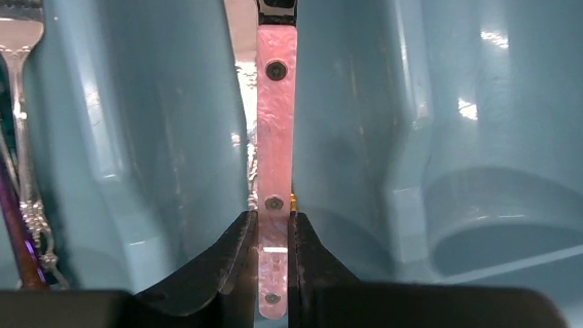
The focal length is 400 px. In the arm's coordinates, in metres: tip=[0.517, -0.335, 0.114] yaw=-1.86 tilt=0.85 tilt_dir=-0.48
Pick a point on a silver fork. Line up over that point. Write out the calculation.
Silver fork: at (9, 13)
Where the gripper would land: (271, 220)
Gap right in the image ≈ -0.113 m
Gap up in the image ≈ 0.088 m
Image right, in the arm's axes = (cos(yaw), sin(yaw)) = (cos(-1.86), sin(-1.86)) = (-0.285, -0.958)
Image up, in the arm's axes = (-sin(yaw), cos(yaw)) = (0.958, -0.285)
Move = gap right * image right + gap up * image up = -0.113 * (-0.285, -0.958) + 0.088 * (0.958, -0.285) = (0.117, 0.083) m
Goal = tip + move = (0.517, -0.335) + (0.117, 0.083) = (0.634, -0.252) m
Distance to move = sqrt(0.117^2 + 0.083^2) = 0.143 m
Lined up to begin with (within 0.02 m)? 0.143 >= 0.02, so no
